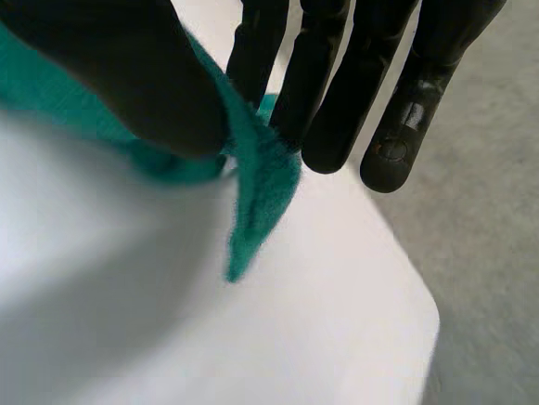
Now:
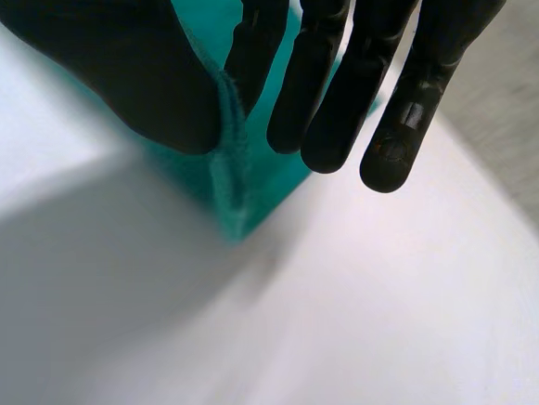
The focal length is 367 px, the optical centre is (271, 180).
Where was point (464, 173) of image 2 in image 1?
[374, 241]
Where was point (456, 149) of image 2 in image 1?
[373, 220]
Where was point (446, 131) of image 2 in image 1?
[367, 204]
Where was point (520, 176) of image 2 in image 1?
[422, 248]
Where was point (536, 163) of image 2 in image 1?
[434, 239]
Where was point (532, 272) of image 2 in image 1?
[412, 328]
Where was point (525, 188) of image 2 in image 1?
[425, 258]
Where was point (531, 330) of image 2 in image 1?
[390, 372]
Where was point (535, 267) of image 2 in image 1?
[416, 325]
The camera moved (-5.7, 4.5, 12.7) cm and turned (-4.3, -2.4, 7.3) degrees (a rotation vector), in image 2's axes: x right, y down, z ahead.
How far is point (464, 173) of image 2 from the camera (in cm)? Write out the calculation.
Same point in image 1: (374, 241)
Lens distortion: small
With the camera's turn undone = (374, 241) rotated by (4.3, 2.4, -7.3) degrees = (395, 199)
Shift in x = 395 - 464 = -69 px
Pixels from centre = 395 - 271 = 124 px
Depth = (focal length * move right - pixels from centre * move ahead) / shift = (367 * (-5.7) - 124 * 12.7) / (-69) = (-2091.9 - 1574.8) / (-69) = -3666.7 / (-69) = 53.1 cm
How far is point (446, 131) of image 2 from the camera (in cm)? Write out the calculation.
Same point in image 1: (367, 204)
Lens distortion: small
With the camera's turn undone = (367, 204) rotated by (4.3, 2.4, -7.3) degrees = (384, 163)
Shift in x = 384 - 446 = -62 px
Pixels from centre = 384 - 271 = 113 px
Depth = (focal length * move right - pixels from centre * move ahead) / shift = (367 * (-5.7) - 113 * 12.7) / (-62) = (-2091.9 - 1435.1) / (-62) = -3527 / (-62) = 56.9 cm
